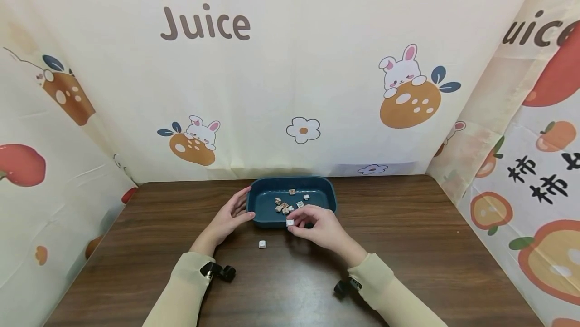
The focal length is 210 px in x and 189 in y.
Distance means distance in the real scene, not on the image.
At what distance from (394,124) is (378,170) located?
0.20 m

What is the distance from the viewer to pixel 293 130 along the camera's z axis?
538mm

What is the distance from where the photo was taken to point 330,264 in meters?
0.51

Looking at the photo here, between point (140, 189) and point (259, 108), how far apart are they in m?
0.53

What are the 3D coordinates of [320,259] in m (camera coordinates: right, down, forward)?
(0.073, 0.258, 0.513)

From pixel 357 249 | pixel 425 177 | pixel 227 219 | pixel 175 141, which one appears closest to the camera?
pixel 357 249

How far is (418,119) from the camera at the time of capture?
521mm

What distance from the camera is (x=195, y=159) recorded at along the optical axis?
624 mm

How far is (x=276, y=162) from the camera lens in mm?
634

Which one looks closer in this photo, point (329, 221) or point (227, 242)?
point (329, 221)

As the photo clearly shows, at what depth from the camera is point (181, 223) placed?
1.901 feet

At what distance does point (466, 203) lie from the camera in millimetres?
586

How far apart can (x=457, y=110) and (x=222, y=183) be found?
2.323 feet

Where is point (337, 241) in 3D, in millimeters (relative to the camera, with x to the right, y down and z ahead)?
(96, 175, 431)

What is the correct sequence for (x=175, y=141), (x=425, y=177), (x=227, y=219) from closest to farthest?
(x=227, y=219)
(x=175, y=141)
(x=425, y=177)

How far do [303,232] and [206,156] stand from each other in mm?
363

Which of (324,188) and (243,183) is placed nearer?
(324,188)

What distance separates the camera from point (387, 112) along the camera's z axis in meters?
0.51

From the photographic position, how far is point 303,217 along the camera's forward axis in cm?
50.8

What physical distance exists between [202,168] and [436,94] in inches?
25.96

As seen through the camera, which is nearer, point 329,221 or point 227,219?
point 329,221

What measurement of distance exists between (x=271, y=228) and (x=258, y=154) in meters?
0.23

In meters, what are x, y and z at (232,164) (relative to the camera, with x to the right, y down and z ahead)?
(-0.174, 0.003, 0.643)
